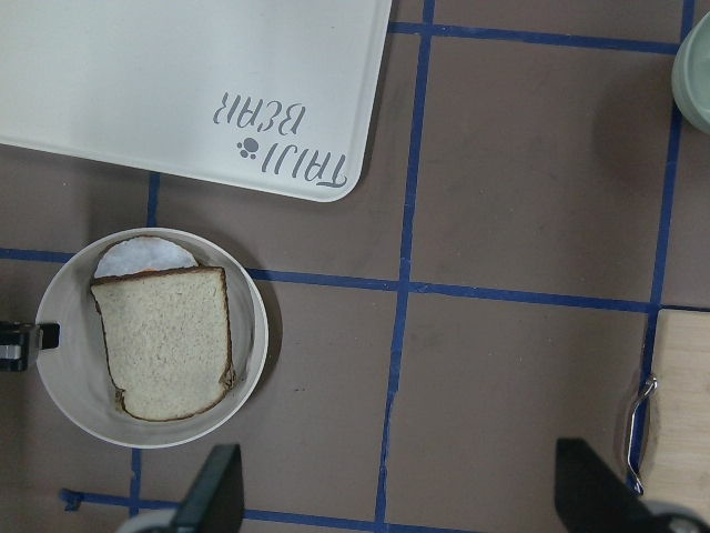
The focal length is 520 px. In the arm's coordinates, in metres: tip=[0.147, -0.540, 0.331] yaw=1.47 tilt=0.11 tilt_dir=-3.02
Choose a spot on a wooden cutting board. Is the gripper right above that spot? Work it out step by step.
Wooden cutting board: pixel (677, 460)
Going straight down, the gripper lands at: (380, 325)
Error right in the picture ~ 0.274 m
Error up in the picture ~ -0.129 m
Picture right, in the arm's axes = (cos(yaw), sin(yaw)) = (cos(1.47), sin(1.47)) = (0.101, 0.995)
Picture up, in the arm's axes = (-sin(yaw), cos(yaw)) = (-0.995, 0.101)
Move = error right * picture right + error up * picture up = 0.274 * (0.101, 0.995) + (-0.129) * (-0.995, 0.101) = (0.156, 0.260) m
Target = tip + move = (0.147, -0.540) + (0.156, 0.260) = (0.303, -0.280) m
Length of the move = sqrt(0.156**2 + 0.260**2) = 0.303 m
Lined up (within 0.02 m)? 0.303 >= 0.02, so no
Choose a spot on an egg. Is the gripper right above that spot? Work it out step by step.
Egg: pixel (139, 254)
Going straight down, the gripper lands at: (380, 325)
Error right in the picture ~ -0.224 m
Error up in the picture ~ 0.073 m
Picture right, in the arm's axes = (cos(yaw), sin(yaw)) = (cos(1.47), sin(1.47)) = (0.101, 0.995)
Picture up, in the arm's axes = (-sin(yaw), cos(yaw)) = (-0.995, 0.101)
Move = error right * picture right + error up * picture up = -0.224 * (0.101, 0.995) + 0.073 * (-0.995, 0.101) = (-0.095, -0.216) m
Target = tip + move = (0.147, -0.540) + (-0.095, -0.216) = (0.052, -0.756) m
Length of the move = sqrt((-0.095)**2 + (-0.216)**2) = 0.236 m
Lined up (within 0.02 m)? 0.236 >= 0.02, so no
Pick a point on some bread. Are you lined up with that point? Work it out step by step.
Bread: pixel (163, 317)
Going straight down, the gripper lands at: (380, 325)
Error right in the picture ~ -0.201 m
Error up in the picture ~ 0.014 m
Picture right, in the arm's axes = (cos(yaw), sin(yaw)) = (cos(1.47), sin(1.47)) = (0.101, 0.995)
Picture up, in the arm's axes = (-sin(yaw), cos(yaw)) = (-0.995, 0.101)
Move = error right * picture right + error up * picture up = -0.201 * (0.101, 0.995) + 0.014 * (-0.995, 0.101) = (-0.034, -0.199) m
Target = tip + move = (0.147, -0.540) + (-0.034, -0.199) = (0.113, -0.739) m
Length of the move = sqrt((-0.034)**2 + (-0.199)**2) = 0.202 m
Lined up (within 0.02 m)? 0.202 >= 0.02, so no
